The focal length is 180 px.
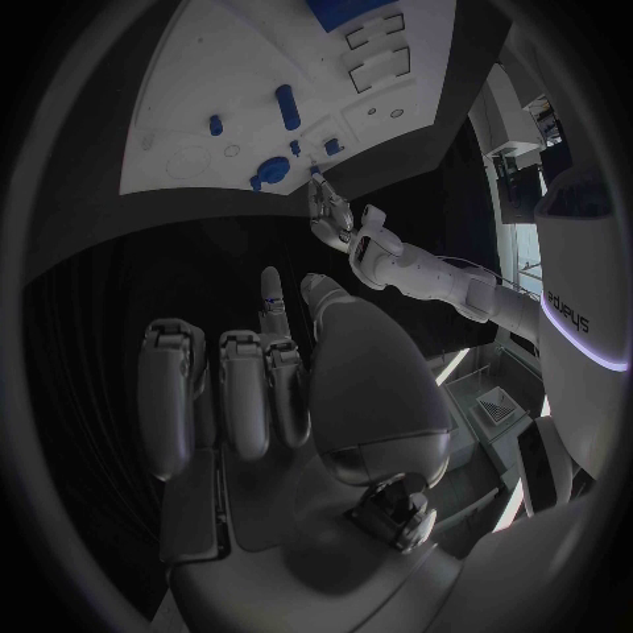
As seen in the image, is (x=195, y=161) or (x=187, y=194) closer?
(x=195, y=161)

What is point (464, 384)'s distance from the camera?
2.216m

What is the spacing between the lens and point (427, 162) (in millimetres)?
448

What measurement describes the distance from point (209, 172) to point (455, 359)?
2376mm

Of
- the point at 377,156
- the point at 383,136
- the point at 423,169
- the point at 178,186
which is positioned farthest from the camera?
the point at 423,169

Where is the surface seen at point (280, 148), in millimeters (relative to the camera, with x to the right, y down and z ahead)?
(-52, -220, 239)

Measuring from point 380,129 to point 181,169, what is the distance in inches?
13.14

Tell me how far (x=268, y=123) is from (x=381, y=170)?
1.445ft

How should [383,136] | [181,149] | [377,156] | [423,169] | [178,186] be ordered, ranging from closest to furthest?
[181,149] < [178,186] < [383,136] < [377,156] < [423,169]

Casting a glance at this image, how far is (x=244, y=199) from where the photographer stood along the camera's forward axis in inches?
14.59

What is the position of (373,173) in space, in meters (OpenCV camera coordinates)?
(0.198, -0.364, 0.477)

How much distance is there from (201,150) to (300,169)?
0.222 meters

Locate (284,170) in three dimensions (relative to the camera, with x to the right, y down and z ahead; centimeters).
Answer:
(-5.1, -21.4, 28.4)

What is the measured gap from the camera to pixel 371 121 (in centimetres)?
21.6

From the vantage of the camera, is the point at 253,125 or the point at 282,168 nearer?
the point at 253,125

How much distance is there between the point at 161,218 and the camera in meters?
0.249

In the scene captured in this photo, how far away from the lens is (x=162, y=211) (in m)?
0.234

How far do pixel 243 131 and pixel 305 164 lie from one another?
0.178m

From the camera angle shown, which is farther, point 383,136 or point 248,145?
point 383,136

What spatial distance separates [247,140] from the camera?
19.1 cm

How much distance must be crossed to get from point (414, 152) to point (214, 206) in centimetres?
53.2

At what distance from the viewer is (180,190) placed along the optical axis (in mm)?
214

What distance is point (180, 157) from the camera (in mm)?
152
